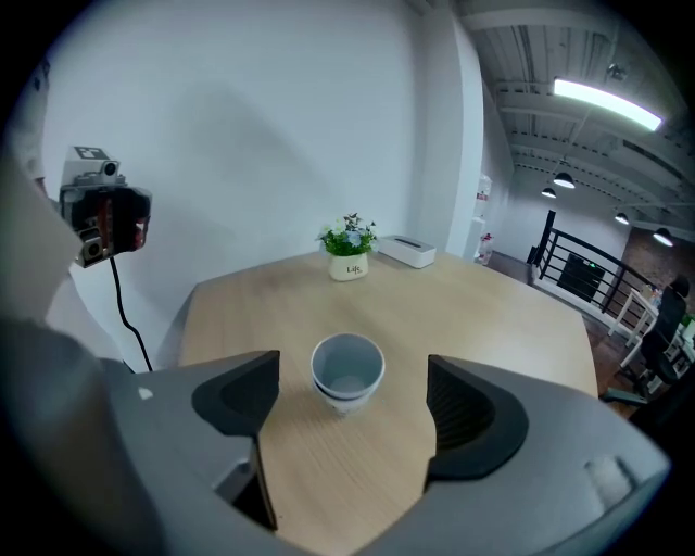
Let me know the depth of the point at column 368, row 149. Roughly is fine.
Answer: About 26 inches.
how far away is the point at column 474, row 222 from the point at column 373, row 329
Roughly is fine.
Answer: About 69 inches.
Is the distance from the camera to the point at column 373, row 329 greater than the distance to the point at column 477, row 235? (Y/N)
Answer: N.
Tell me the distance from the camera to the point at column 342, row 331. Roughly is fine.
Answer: About 13 inches.
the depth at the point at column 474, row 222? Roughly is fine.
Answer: About 55 inches.
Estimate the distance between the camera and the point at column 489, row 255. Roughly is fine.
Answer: About 100 inches.
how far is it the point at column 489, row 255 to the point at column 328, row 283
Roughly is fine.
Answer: About 135 inches.
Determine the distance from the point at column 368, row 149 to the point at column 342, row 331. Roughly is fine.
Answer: About 32 inches.
